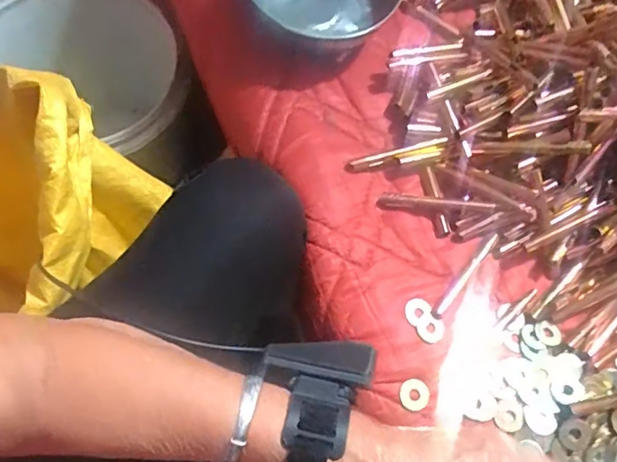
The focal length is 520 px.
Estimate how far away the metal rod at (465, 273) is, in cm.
41.6
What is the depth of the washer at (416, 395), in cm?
37.7
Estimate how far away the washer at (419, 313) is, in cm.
39.9
